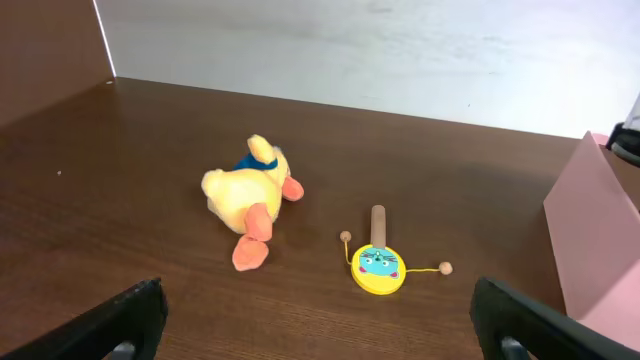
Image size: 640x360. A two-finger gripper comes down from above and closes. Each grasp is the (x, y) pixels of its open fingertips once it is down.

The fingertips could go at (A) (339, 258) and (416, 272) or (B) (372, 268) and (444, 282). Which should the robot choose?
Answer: A

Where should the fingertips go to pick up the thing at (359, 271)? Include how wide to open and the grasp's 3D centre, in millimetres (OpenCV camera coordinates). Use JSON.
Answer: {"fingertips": [[346, 240], [426, 278]], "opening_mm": 83, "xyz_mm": [61, 75, 315]}

